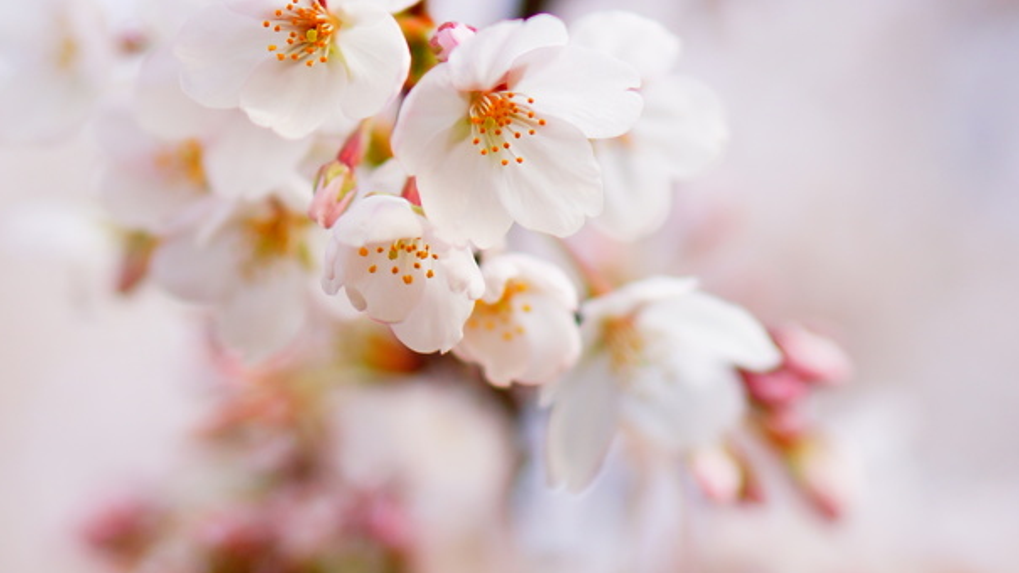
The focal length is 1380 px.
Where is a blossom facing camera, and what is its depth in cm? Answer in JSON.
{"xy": [516, 128], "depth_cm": 18.2}
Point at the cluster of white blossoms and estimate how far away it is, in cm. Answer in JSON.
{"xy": [369, 117], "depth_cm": 18.4}
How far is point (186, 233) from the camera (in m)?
0.21
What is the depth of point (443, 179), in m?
0.18
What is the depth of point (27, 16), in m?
0.24
